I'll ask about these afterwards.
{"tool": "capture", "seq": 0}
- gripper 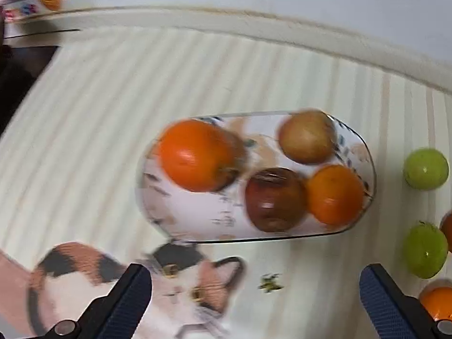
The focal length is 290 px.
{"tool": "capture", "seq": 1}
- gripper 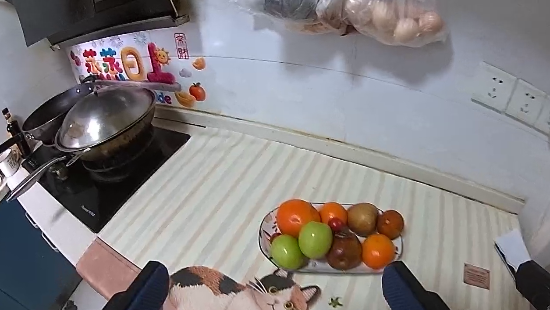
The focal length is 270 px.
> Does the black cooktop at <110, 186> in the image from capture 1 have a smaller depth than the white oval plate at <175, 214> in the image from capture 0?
No
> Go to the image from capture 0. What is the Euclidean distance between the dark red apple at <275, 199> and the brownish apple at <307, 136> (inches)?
3.2 in
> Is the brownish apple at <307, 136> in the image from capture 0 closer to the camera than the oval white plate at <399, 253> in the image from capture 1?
Yes
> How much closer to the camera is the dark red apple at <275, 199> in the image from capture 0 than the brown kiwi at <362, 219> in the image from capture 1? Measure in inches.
7.8 in
